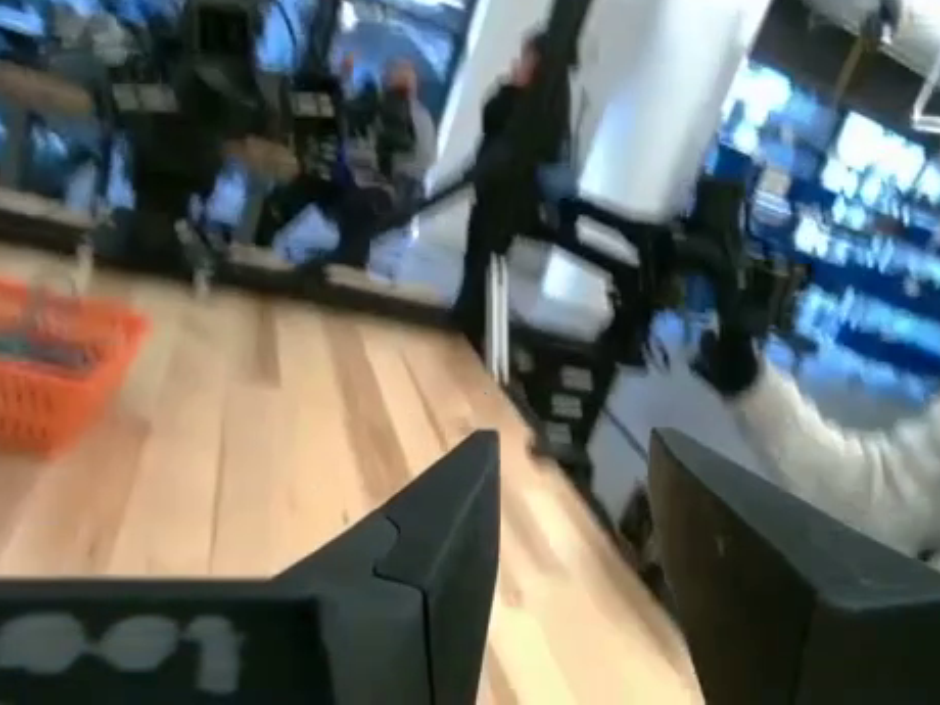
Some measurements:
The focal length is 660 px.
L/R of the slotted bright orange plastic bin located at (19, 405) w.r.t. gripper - left
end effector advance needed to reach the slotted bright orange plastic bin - 22.9 centimetres
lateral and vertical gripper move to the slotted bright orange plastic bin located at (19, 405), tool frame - 28.7 centimetres to the left; 9.9 centimetres down
